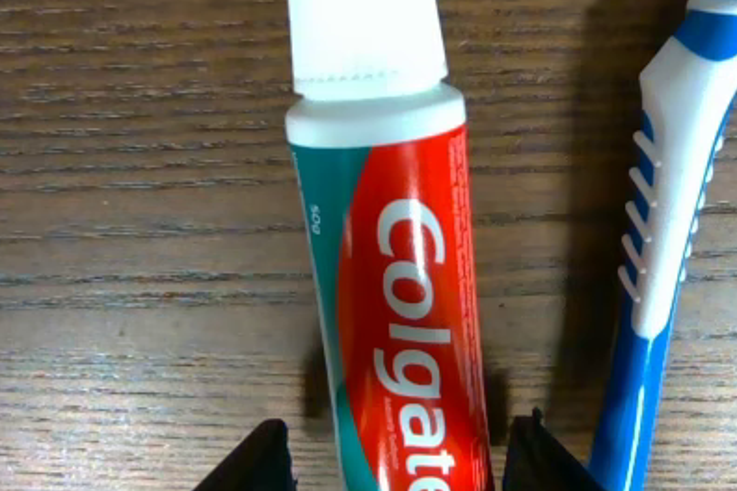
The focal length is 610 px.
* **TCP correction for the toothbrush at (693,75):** Right by 1.4 inches / up by 2.3 inches
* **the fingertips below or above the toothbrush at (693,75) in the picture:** Below
